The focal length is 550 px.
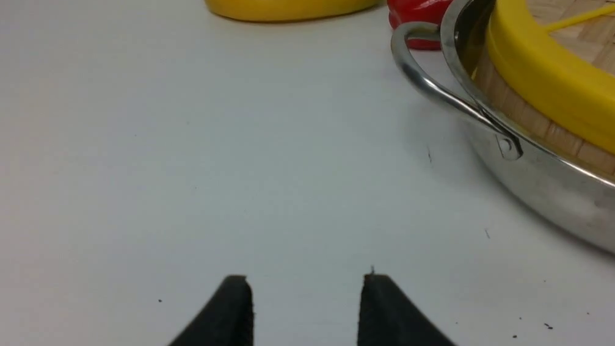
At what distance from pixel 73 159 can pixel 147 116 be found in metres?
0.062

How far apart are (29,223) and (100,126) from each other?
0.311 ft

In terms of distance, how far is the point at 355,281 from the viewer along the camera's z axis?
29.0cm

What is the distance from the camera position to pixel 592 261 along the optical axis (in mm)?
307

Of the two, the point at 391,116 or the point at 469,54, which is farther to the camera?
the point at 391,116

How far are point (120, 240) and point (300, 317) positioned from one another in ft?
0.366

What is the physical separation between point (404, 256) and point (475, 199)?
0.221 ft

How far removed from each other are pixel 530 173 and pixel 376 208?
89mm

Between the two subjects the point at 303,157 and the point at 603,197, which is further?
the point at 303,157

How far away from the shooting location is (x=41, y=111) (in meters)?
0.398

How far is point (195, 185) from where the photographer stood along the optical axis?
34.0cm

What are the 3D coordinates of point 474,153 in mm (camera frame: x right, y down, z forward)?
(111, -13, 371)

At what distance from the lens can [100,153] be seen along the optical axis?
1.188ft

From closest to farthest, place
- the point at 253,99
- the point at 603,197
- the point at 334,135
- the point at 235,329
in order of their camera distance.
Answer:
1. the point at 235,329
2. the point at 603,197
3. the point at 334,135
4. the point at 253,99

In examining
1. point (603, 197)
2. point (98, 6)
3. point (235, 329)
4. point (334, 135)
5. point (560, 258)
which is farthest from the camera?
point (98, 6)

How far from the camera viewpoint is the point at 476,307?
0.925 feet

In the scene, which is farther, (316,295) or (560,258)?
(560,258)

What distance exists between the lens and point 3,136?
1.231 ft

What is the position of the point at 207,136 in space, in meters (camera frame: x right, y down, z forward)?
(-0.069, -0.025, 0.377)

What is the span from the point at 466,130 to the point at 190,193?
6.69 inches

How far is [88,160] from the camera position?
0.356 meters

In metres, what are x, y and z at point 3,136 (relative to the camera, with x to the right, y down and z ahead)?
(-0.208, -0.025, 0.375)

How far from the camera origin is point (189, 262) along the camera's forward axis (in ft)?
0.969
